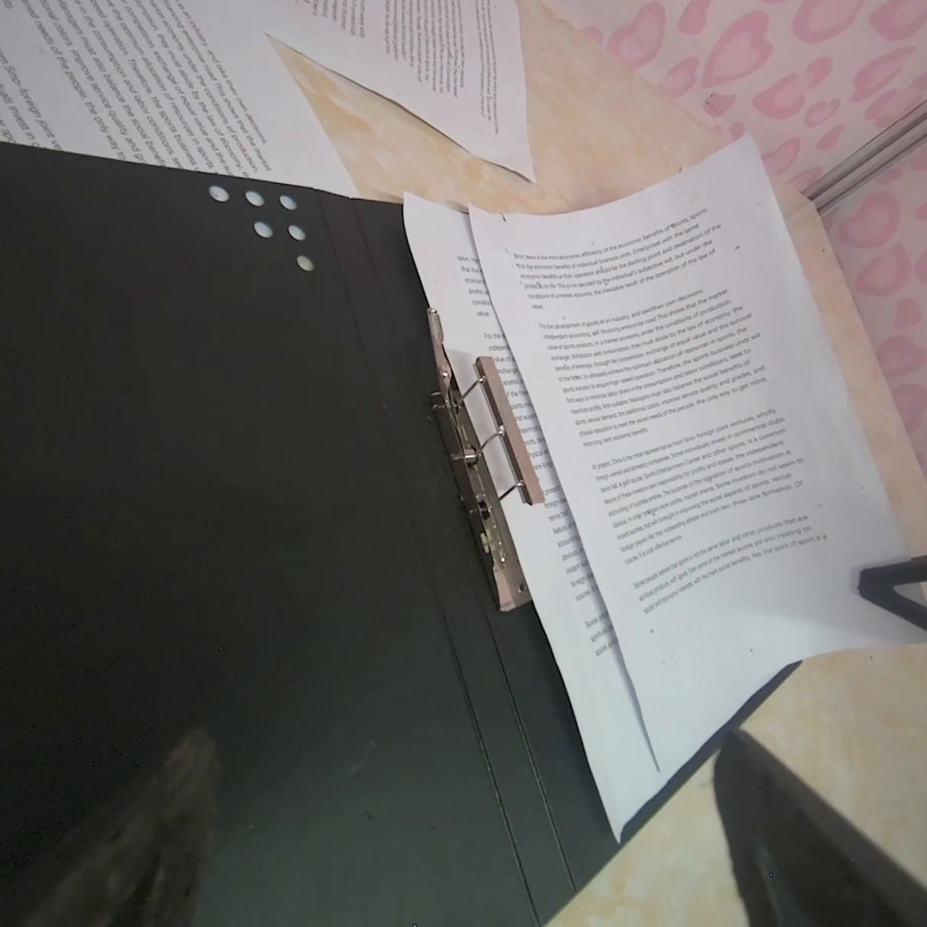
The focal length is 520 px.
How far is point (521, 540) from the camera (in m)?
0.245
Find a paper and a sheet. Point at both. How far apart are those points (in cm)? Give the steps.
Paper: pixel (657, 310), depth ≈ 33.0 cm
Sheet: pixel (559, 574), depth ≈ 25.1 cm
Gap in the image plane ≈ 16.1 cm
Depth gap = 33.0 − 25.1 = 7.9 cm
Total distance = √(gap in the image plane² + depth gap²) = √(16.1² + 7.9²) = 17.9 cm
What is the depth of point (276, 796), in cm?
16.1
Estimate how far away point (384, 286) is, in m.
0.251
